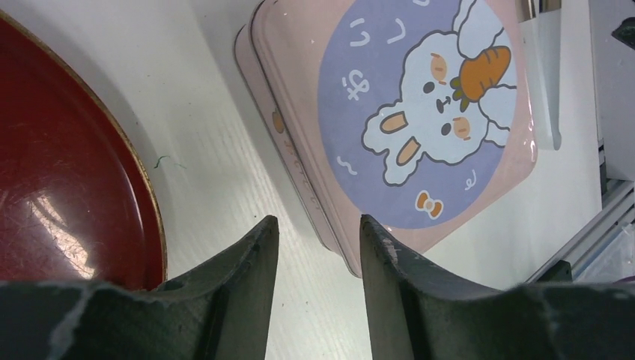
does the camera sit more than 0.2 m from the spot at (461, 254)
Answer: Yes
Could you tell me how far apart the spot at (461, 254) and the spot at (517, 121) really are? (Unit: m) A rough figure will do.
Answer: Approx. 0.15 m
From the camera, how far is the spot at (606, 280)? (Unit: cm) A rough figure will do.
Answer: Approx. 51 cm
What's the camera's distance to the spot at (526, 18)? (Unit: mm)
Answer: Approx. 323 mm
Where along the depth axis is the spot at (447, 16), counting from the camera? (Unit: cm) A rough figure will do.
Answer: Approx. 21 cm
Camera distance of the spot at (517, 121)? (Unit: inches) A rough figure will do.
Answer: Approx. 10 in
